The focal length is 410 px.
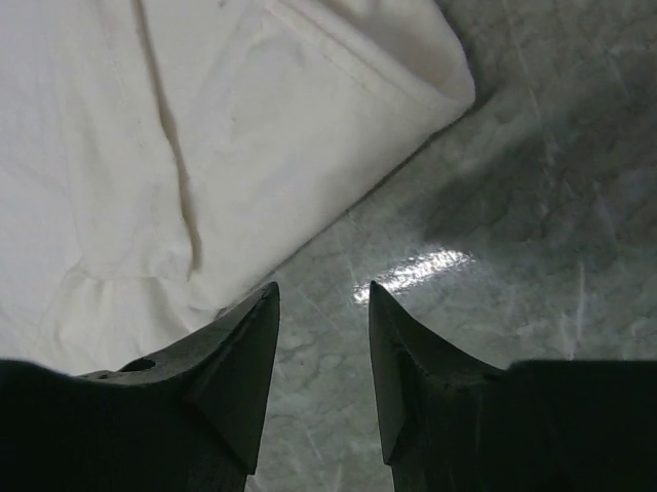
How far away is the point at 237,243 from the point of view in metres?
0.20

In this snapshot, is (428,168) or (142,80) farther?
(142,80)

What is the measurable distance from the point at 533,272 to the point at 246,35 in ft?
0.47

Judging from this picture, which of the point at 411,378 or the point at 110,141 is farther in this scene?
the point at 110,141

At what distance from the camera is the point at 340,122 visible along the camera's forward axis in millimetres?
141

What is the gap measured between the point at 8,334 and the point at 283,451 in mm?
383

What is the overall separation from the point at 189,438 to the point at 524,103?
0.425 feet

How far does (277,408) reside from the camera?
0.864 feet

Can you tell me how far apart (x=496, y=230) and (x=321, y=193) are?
0.07 m

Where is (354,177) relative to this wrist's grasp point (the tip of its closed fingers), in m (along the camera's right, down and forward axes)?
(0.012, -0.044, 0.005)

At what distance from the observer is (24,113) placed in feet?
0.85

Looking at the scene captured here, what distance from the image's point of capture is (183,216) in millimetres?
220

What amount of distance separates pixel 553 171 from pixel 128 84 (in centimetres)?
20.1

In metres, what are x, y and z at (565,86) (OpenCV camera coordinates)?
(0.069, -0.048, 0.121)

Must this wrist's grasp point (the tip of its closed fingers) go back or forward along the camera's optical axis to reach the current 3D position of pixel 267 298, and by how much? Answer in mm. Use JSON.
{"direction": "back", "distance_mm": 20}

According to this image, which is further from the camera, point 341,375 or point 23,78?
point 23,78

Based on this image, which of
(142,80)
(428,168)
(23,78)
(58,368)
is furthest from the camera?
(58,368)

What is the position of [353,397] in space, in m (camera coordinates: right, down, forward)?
(0.009, 0.085, 0.224)

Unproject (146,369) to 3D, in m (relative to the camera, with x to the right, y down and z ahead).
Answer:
(-0.035, 0.023, 0.073)

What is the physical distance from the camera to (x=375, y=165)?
148mm

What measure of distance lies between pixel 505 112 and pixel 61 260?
340mm

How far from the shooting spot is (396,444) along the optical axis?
0.271 feet

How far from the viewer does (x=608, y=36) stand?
11.2 centimetres

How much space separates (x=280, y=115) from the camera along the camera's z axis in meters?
0.16

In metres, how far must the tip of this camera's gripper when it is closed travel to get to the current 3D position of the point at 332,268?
0.04

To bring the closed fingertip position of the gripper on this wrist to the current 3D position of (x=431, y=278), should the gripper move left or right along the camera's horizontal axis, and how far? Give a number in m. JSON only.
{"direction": "right", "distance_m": 0.045}

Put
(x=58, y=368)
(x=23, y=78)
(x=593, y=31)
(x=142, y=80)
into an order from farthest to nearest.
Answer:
(x=58, y=368)
(x=23, y=78)
(x=142, y=80)
(x=593, y=31)
